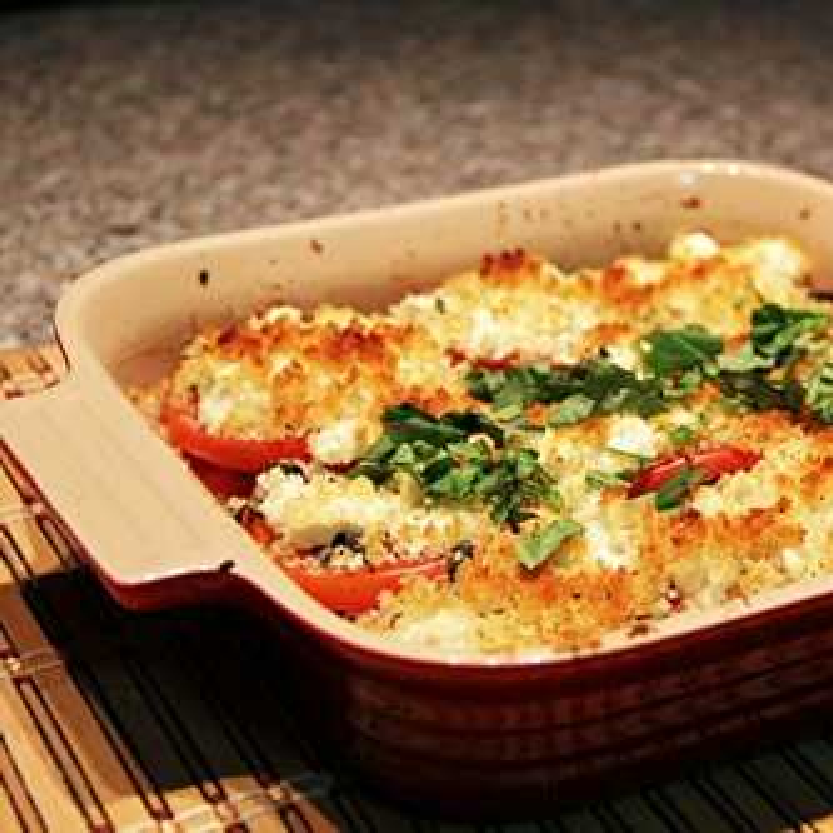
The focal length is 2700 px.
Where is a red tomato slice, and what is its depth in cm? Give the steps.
Pixel: (361, 584)
Edges: (303, 589), (446, 571)
Size in pixels = √((446 - 303)² + (589 - 571)²) = 144 px
Actual size ≈ 3.0 cm
Depth = focal length · actual size / size in pixels = 2700 · 3.0 / 144 = 56.2 cm
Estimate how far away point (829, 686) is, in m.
0.54
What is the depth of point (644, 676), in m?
0.51
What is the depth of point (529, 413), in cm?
62.2
